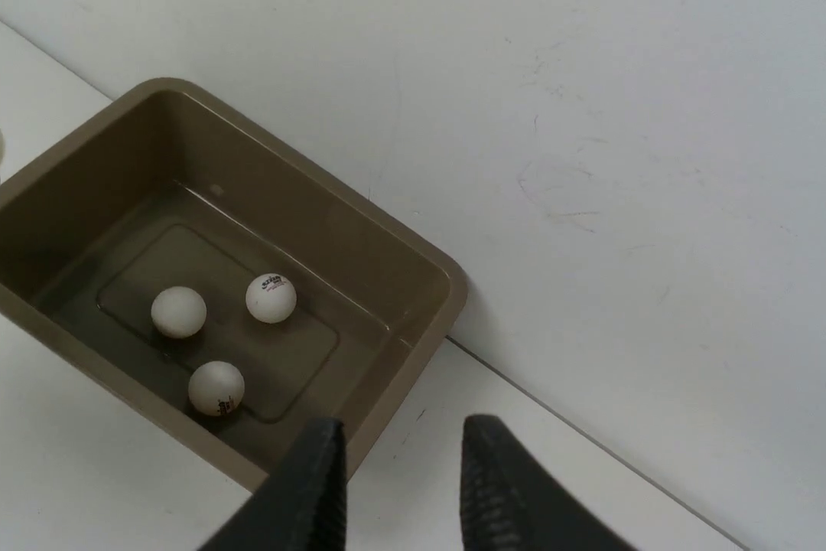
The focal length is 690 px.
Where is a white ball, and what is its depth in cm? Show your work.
Pixel: (179, 311)
Edges: (151, 312), (206, 312)
Apparent size = 206 − 151 = 55 px
Actual size ≈ 3.9 cm
Distance from the camera = focal length × actual size ÷ apparent size = 690 × 3.9 ÷ 55 = 48.9 cm
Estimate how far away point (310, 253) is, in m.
0.577
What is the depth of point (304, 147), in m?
0.532
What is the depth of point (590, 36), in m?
0.347
